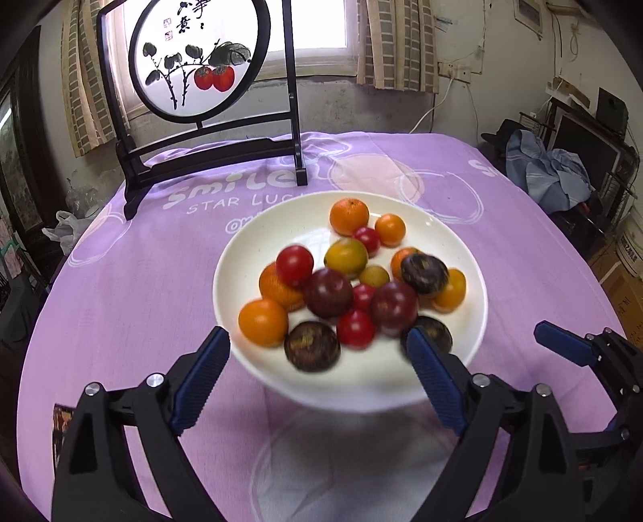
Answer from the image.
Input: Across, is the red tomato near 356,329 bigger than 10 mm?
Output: yes
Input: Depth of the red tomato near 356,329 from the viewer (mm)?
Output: roughly 177 mm
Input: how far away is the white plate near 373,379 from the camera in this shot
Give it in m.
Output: roughly 0.172 m
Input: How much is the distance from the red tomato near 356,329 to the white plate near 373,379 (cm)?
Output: roughly 4.4 cm
